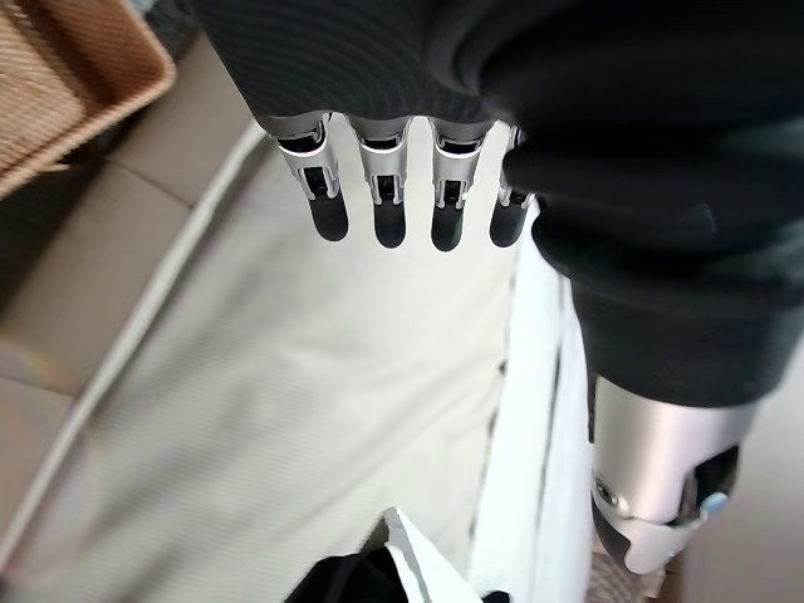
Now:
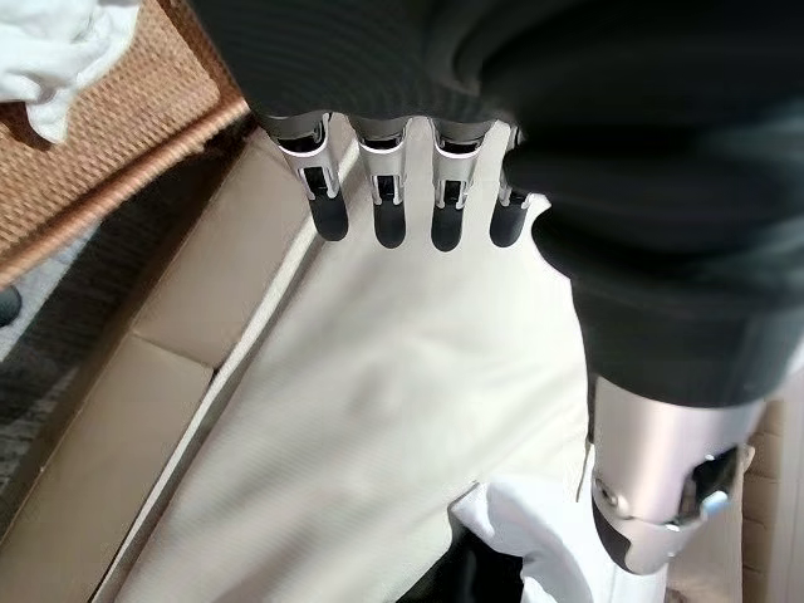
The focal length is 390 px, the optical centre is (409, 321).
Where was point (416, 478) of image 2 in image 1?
[294, 484]
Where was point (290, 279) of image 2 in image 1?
[163, 296]
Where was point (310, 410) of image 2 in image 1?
[179, 428]
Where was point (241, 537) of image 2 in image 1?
[105, 565]
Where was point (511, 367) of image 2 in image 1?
[395, 368]
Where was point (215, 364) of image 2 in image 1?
[74, 391]
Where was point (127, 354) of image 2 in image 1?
out of view
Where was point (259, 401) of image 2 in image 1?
[125, 424]
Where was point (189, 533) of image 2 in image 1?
[50, 567]
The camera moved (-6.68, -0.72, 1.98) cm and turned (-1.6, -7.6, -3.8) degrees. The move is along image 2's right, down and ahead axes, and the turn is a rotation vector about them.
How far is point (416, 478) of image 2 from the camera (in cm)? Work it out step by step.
Same point in image 1: (294, 484)
Lens distortion: small
With the camera's turn undone = (294, 484) rotated by (1.6, 7.6, 3.8) degrees = (340, 461)
Disparity in x = 340 − 416 = -76 px
Pixels from centre = 340 − 409 = -69 px
Depth = (focal length × move right − pixels from centre × move ahead) / disparity = (390 × (-6.68) − (-69) × 1.98) / (-76) = (-2605.2 − (-136.62)) / (-76) = -2468.58 / (-76) = 32.5 cm
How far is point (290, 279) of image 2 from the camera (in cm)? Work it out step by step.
Same point in image 1: (163, 296)
Lens distortion: small
With the camera's turn undone = (163, 296) rotated by (1.6, 7.6, 3.8) degrees = (232, 274)
Disparity in x = 232 − 290 = -58 px
Pixels from centre = 232 − 409 = -177 px
Depth = (focal length × move right − pixels from centre × move ahead) / disparity = (390 × (-6.68) − (-177) × 1.98) / (-58) = (-2605.2 − (-350.46)) / (-58) = -2254.74 / (-58) = 38.9 cm
